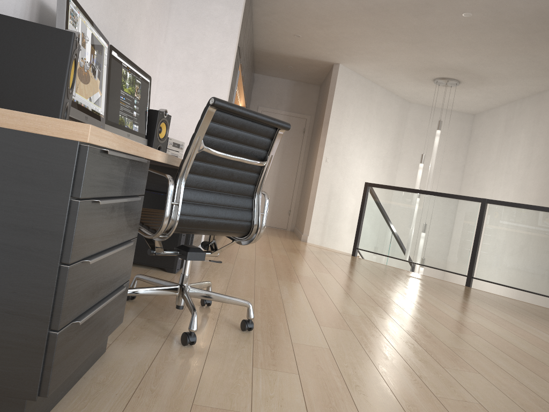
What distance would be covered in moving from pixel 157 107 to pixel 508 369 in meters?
3.18

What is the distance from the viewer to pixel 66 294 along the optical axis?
3.61 ft

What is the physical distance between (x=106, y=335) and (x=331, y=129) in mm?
5996

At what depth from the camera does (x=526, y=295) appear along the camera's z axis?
6.22 metres

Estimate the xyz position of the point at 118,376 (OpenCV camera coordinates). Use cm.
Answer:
(-50, 55, 153)

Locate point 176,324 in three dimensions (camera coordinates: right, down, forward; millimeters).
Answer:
(-447, 537, 2161)

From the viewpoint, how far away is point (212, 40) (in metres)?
4.03

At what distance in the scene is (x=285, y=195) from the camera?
8.69 m

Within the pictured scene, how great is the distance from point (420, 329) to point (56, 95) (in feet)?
7.74

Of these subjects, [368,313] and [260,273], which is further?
[260,273]

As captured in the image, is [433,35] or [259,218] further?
[433,35]

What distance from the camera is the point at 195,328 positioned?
1.89m

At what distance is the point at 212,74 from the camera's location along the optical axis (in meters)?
4.04

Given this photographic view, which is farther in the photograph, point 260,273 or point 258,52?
point 258,52

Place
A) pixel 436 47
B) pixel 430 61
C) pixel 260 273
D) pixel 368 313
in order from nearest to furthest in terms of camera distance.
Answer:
pixel 368 313
pixel 260 273
pixel 436 47
pixel 430 61

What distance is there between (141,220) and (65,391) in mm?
860

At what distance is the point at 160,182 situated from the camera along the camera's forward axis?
3437 mm

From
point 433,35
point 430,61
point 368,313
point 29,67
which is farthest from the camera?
point 430,61

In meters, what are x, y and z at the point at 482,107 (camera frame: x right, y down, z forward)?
(3.56, -1.68, 8.12)

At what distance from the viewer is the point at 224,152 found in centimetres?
203

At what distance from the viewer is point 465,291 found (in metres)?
4.89

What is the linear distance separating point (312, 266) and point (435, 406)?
2.97 m

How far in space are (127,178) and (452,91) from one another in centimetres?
705
